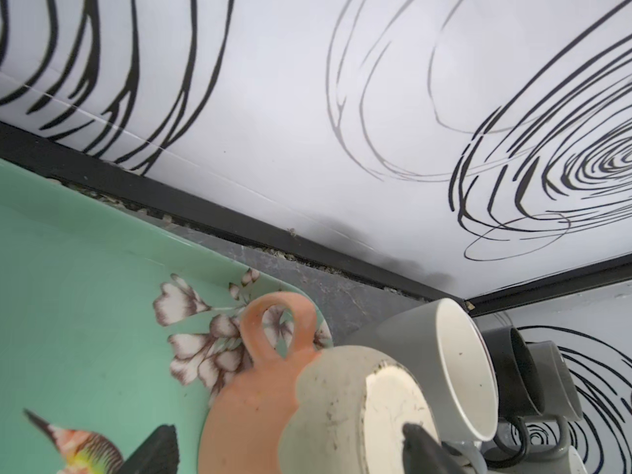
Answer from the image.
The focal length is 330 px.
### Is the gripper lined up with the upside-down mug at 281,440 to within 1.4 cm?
No.

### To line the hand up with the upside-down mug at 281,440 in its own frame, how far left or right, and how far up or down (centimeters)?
0.4 cm left and 3.4 cm down.

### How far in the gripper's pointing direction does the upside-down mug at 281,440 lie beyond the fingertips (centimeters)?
2.2 cm.

